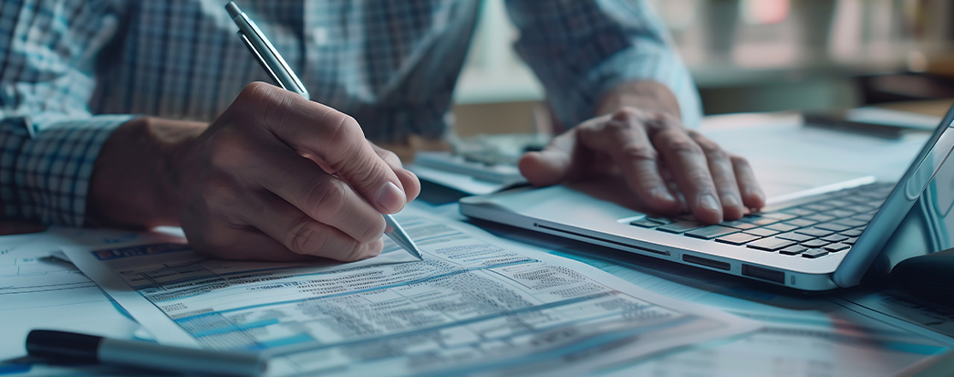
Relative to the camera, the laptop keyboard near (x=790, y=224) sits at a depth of 73.5 cm.
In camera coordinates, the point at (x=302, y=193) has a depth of 67.8 cm.
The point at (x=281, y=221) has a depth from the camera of 69.2 cm.
